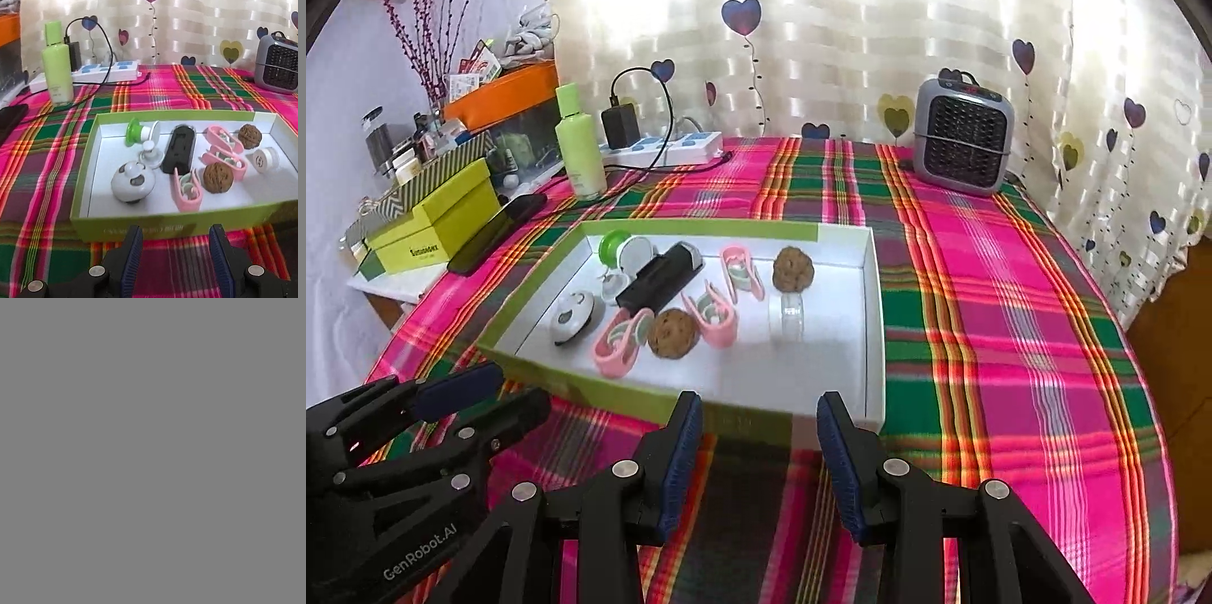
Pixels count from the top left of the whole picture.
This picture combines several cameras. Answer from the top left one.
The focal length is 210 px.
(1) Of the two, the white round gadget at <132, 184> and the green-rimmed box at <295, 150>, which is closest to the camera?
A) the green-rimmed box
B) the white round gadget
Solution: B)
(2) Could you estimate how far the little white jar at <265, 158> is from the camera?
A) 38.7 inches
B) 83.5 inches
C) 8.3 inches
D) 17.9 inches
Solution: C)
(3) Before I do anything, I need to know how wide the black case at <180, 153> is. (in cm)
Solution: 2.8 centimeters
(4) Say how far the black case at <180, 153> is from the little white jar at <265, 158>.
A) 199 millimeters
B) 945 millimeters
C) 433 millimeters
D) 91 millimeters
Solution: D)
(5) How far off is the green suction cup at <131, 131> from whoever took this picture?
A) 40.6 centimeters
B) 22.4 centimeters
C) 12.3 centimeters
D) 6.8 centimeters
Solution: B)
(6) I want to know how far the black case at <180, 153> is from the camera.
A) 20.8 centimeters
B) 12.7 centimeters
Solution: A)
